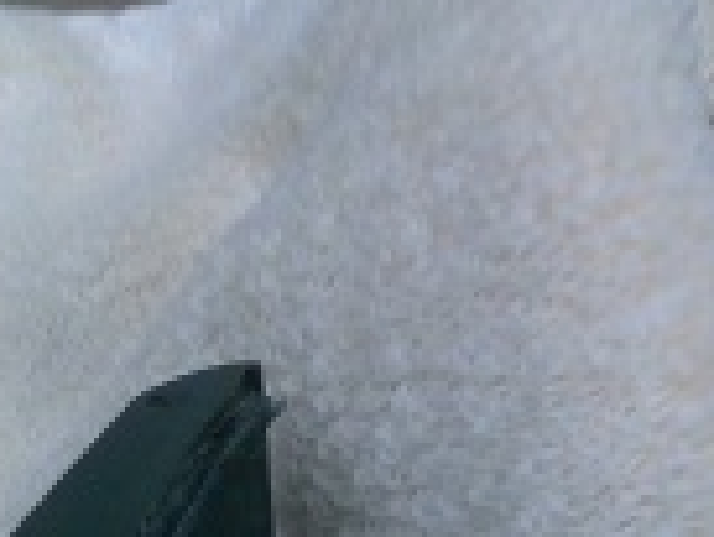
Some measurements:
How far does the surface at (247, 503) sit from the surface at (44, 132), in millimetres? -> 100 mm
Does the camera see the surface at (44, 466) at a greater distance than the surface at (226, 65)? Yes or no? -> No
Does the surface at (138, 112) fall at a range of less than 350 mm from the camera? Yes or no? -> Yes
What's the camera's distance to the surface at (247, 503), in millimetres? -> 91 mm
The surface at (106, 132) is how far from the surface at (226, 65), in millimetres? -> 21 mm
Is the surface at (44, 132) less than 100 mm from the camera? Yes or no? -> No
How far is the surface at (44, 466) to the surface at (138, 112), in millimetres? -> 60 mm
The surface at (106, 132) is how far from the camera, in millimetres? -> 177 mm
